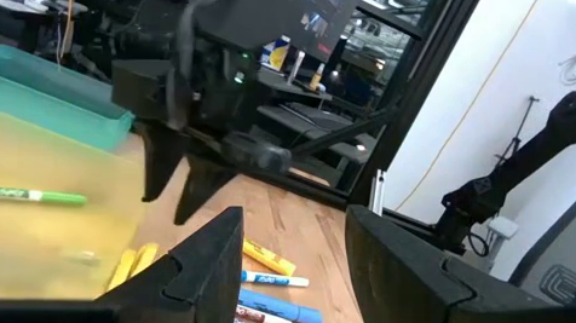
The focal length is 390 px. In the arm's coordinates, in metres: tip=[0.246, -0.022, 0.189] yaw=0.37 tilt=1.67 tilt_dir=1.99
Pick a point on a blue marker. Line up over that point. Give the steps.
Blue marker: pixel (271, 305)
Where the gripper would land: below the image
Offset right in the image ≈ 0.081 m
Offset up in the image ≈ 0.252 m
Image right, in the arm's axes = (cos(yaw), sin(yaw)) = (cos(0.37), sin(0.37)) = (0.932, 0.362)
Image up, in the arm's axes = (-sin(yaw), cos(yaw)) = (-0.362, 0.932)
Move = offset right · image right + offset up · image up = 0.081 · (0.932, 0.362) + 0.252 · (-0.362, 0.932) = (-0.016, 0.264) m
Goal = tip + move = (0.246, -0.022) + (-0.016, 0.264) = (0.230, 0.242) m
Distance to move = √((-0.016)² + 0.264²) = 0.264 m
Lined up before the move (within 0.02 m)? 0.264 ≥ 0.02, so no
